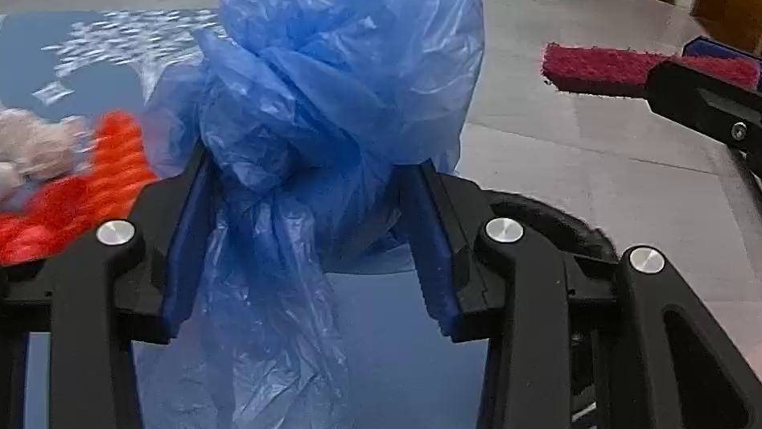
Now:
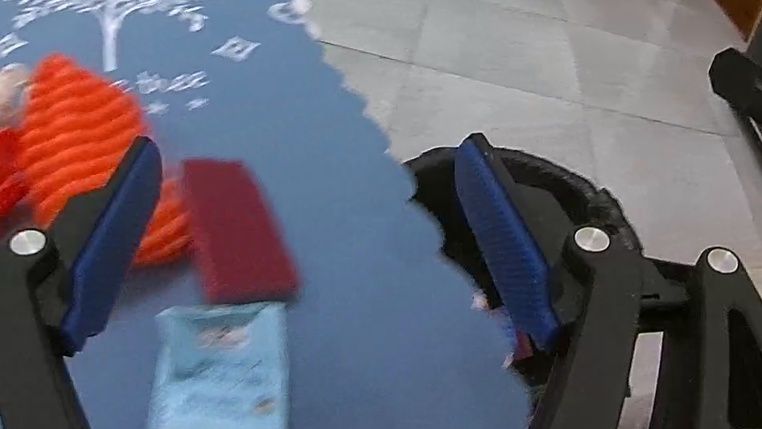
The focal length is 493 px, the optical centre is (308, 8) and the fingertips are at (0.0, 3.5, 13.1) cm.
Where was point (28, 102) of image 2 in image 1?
[93, 153]
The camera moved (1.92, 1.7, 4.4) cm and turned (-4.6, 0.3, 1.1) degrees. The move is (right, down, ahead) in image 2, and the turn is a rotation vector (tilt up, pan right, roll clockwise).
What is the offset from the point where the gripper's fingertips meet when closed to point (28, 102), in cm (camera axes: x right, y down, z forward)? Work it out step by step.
In image 1: (93, 153)
Lens distortion: too large to triangulate
Estimated depth ≈ 21.4 cm
Right of the camera ≈ -13.9 cm
Down from the camera ≈ 4.7 cm
Offset = (right, down, depth) − fingertips = (-13.9, 4.7, 21.4) − (0.0, 3.5, 13.1) = (-13.9, 1.2, 8.3) cm
Between the fingers? no
